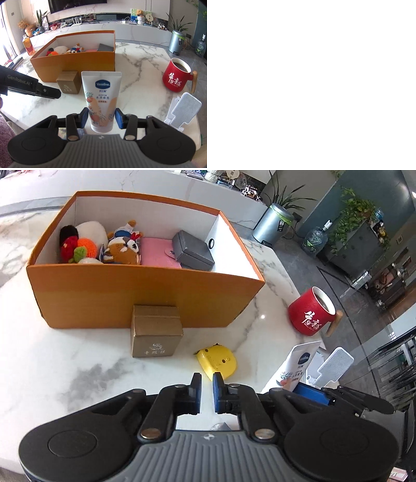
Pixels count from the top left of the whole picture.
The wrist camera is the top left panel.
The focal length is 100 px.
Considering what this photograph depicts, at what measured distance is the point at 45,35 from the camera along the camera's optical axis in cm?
167.9

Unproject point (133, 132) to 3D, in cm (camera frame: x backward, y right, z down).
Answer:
(-6.4, 2.4, 3.4)

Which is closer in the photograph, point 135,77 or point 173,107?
point 173,107

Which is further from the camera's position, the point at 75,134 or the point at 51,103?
the point at 51,103

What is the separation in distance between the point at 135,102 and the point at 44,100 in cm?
29.0

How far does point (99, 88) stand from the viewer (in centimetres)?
11.4

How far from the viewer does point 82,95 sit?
0.293 m

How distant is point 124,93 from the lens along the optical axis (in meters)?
0.285

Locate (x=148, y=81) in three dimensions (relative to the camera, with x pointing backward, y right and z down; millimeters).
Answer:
(-310, 161, -17)

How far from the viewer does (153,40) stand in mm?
1425

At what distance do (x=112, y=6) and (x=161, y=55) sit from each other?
1.576 m

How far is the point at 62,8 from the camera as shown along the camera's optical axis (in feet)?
4.403

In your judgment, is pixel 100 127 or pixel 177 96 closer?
pixel 100 127

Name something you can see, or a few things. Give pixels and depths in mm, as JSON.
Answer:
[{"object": "white Vaseline lotion tube", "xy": [101, 95], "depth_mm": 116}, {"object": "red mug", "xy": [178, 76], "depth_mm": 223}, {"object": "white phone stand", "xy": [183, 110], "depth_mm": 160}]

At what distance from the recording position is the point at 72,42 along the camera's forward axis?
1.386 ft

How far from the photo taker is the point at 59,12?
4.825ft

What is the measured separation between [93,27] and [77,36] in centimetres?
136.3

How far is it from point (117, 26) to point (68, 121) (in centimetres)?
172.2
